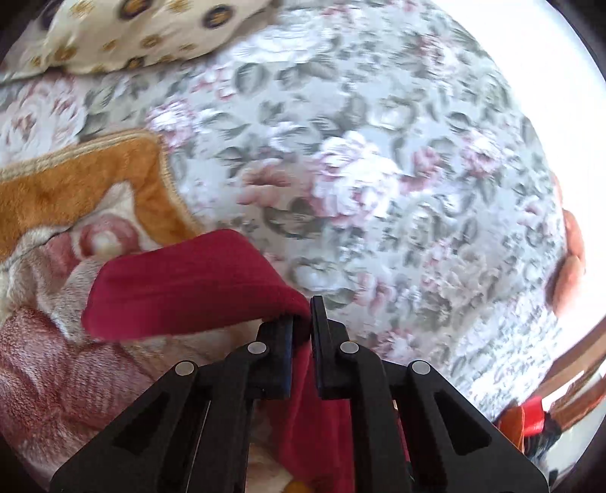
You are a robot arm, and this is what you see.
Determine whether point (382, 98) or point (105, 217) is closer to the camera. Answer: Point (105, 217).
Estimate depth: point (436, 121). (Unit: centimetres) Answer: 25.1 cm.
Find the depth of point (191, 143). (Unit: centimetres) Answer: 25.4 cm.
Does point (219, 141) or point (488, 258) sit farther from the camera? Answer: Point (488, 258).
